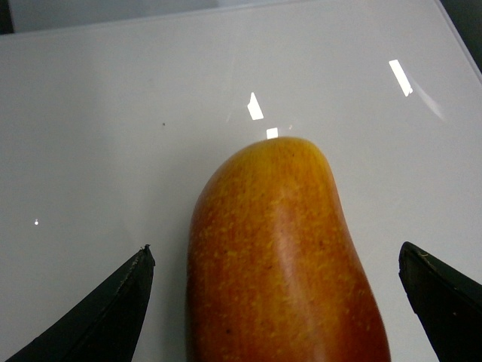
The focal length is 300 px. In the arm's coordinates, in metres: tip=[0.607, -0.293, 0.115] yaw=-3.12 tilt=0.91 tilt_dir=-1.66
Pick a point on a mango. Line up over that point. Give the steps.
Mango: pixel (282, 265)
Where the gripper would land: (274, 256)
Error right in the picture ~ -0.003 m
Error up in the picture ~ -0.005 m
Picture right, in the arm's axes = (cos(yaw), sin(yaw)) = (cos(-3.12), sin(-3.12)) = (-1.000, -0.022)
Picture up, in the arm's axes = (-sin(yaw), cos(yaw)) = (0.022, -1.000)
Move = error right * picture right + error up * picture up = -0.003 * (-1.000, -0.022) + (-0.005) * (0.022, -1.000) = (0.003, 0.005) m
Target = tip + move = (0.607, -0.293) + (0.003, 0.005) = (0.610, -0.288) m
Distance to move = sqrt(0.003**2 + 0.005**2) = 0.006 m
Already lined up (within 0.02 m)? 0.006 < 0.02, so yes
